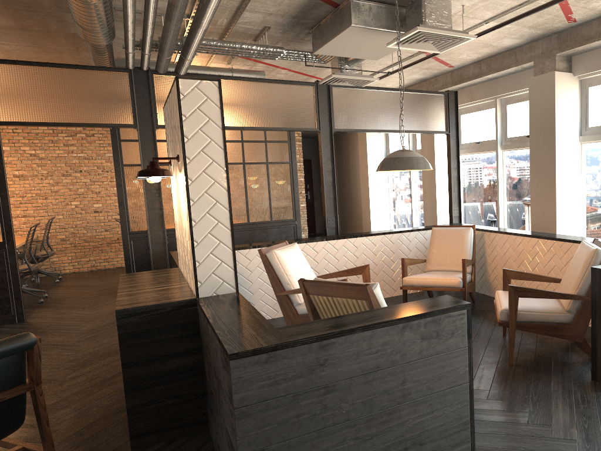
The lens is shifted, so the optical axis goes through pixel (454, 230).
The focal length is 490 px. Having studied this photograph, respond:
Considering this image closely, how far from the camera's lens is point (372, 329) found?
7.47 feet

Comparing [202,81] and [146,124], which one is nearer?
[202,81]

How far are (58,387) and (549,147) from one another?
17.0 ft

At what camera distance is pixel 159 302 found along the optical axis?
283 cm

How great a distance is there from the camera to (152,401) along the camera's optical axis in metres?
2.83

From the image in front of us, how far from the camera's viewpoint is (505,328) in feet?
14.8

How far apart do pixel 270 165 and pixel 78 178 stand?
176 inches

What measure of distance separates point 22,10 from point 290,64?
2.87 metres

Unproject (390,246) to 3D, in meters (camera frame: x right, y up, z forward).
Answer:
(-0.82, -0.21, 6.11)

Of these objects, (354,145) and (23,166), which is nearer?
(23,166)

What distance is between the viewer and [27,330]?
525 centimetres

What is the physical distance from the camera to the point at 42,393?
2529mm

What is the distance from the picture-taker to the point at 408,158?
13.6 ft

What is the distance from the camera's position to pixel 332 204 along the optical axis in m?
6.44

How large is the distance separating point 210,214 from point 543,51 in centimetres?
445

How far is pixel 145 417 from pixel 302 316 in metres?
1.63

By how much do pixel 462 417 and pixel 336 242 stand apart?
11.6ft

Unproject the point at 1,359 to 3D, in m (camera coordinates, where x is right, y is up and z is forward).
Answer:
(-2.22, -0.63, 2.39)

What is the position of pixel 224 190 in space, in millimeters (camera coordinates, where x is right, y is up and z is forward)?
(-1398, 241, 2954)

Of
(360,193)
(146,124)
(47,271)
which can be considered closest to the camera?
(146,124)

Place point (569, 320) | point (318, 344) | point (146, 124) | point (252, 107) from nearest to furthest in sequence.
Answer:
point (318, 344), point (569, 320), point (146, 124), point (252, 107)

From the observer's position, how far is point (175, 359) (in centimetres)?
288

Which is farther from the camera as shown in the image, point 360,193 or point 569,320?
point 360,193
